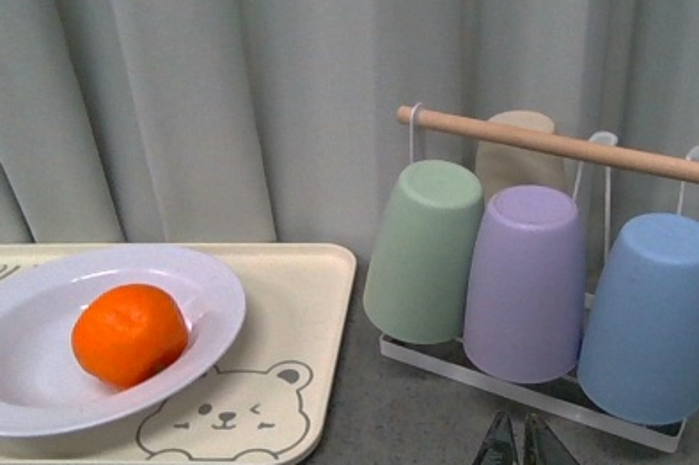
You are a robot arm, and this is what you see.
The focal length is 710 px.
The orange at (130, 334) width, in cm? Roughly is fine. 8cm
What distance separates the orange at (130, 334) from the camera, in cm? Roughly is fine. 49cm
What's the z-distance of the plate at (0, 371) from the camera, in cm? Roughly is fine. 52cm
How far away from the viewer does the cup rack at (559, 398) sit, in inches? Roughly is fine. 19in
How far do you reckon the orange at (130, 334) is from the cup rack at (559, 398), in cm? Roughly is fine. 30cm
